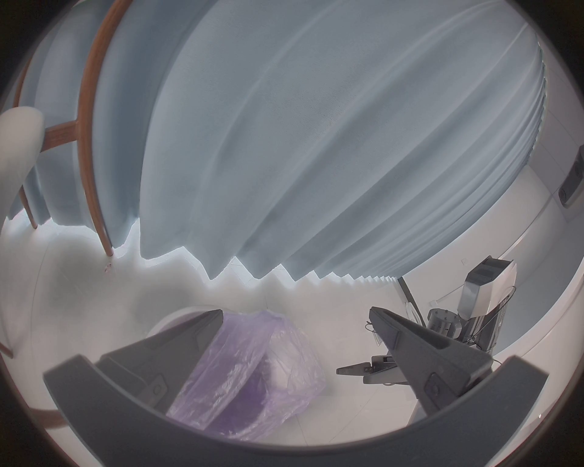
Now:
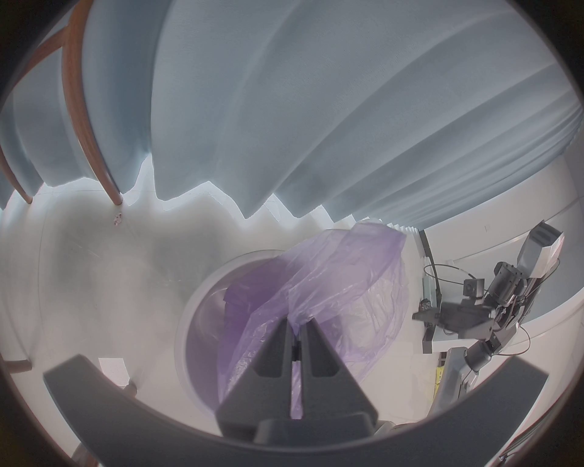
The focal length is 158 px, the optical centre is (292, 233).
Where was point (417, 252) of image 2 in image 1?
[399, 299]
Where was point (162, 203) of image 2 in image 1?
[145, 261]
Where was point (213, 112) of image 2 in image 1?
[182, 202]
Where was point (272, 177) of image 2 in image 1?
[226, 248]
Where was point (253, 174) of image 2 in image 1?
[213, 245]
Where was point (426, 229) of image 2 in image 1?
[404, 275]
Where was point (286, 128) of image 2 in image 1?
[230, 216]
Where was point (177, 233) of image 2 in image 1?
[154, 286]
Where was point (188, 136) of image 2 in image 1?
[165, 216]
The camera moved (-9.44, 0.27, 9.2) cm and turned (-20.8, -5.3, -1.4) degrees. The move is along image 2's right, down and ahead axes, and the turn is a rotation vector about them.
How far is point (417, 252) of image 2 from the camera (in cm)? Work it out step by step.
In image 1: (399, 299)
Lens distortion: too large to triangulate
Depth by eye: about 155.3 cm
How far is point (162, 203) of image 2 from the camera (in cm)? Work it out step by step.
In image 1: (145, 261)
Lens distortion: too large to triangulate
Depth by eye: about 32.7 cm
